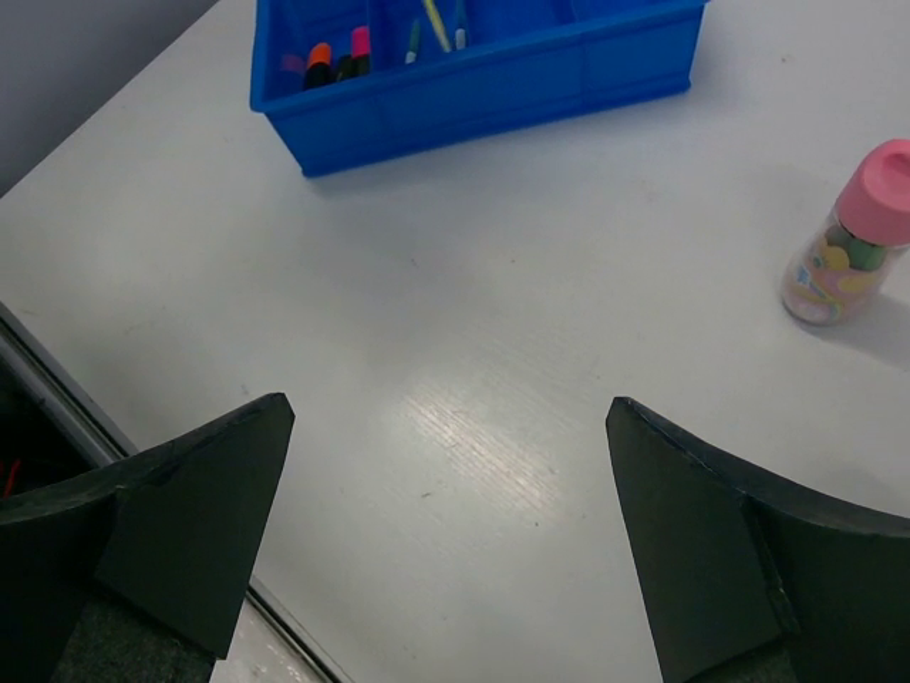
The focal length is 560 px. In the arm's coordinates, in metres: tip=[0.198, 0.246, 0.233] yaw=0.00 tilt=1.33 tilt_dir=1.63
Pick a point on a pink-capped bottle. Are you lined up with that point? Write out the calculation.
Pink-capped bottle: at (832, 278)
Going straight down, the gripper lands at: (537, 522)
Error right in the picture ≈ 0.176 m
Error up in the picture ≈ 0.119 m
Picture right, in the arm's axes = (cos(yaw), sin(yaw)) = (cos(0.00), sin(0.00)) = (1.000, 0.000)
Picture up, in the arm's axes = (-sin(yaw), cos(yaw)) = (0.000, 1.000)
Move = error right · picture right + error up · picture up = 0.176 · (1.000, 0.000) + 0.119 · (0.000, 1.000) = (0.176, 0.119) m
New position = tip + move = (0.198, 0.246) + (0.176, 0.119) = (0.374, 0.365) m
Distance to move = √(0.176² + 0.119²) = 0.212 m
Lined up (within 0.02 m)? 0.212 ≥ 0.02, so no
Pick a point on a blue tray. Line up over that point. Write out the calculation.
Blue tray: at (542, 60)
Going straight down, the gripper lands at: (537, 522)
Error right in the picture ≈ 0.027 m
Error up in the picture ≈ 0.314 m
Picture right, in the arm's axes = (cos(yaw), sin(yaw)) = (cos(0.00), sin(0.00)) = (1.000, 0.000)
Picture up, in the arm's axes = (-sin(yaw), cos(yaw)) = (0.000, 1.000)
Move = error right · picture right + error up · picture up = 0.027 · (1.000, 0.000) + 0.314 · (0.000, 1.000) = (0.027, 0.314) m
New position = tip + move = (0.198, 0.246) + (0.027, 0.314) = (0.225, 0.560) m
Distance to move = √(0.027² + 0.314²) = 0.315 m
Lined up already (within 0.02 m)? 0.315 ≥ 0.02, so no
